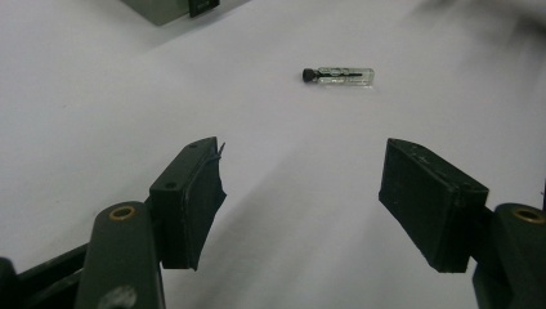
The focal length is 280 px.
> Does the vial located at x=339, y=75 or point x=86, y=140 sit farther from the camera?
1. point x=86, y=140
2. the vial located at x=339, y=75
2.
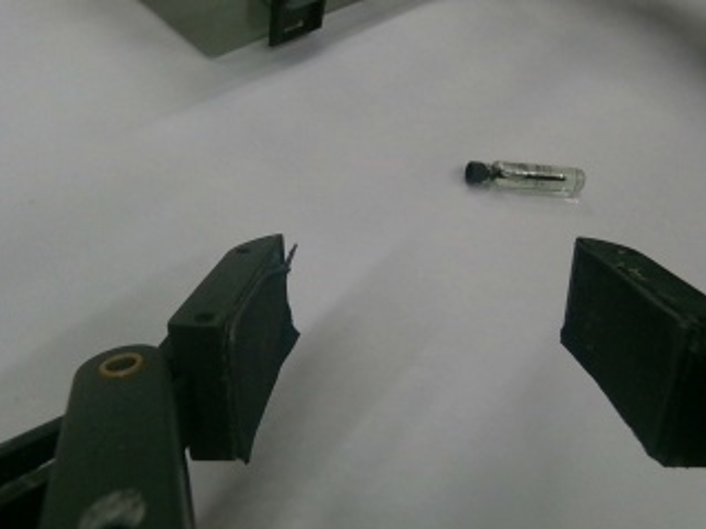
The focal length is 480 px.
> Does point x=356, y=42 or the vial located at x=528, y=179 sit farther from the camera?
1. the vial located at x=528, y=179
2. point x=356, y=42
2.
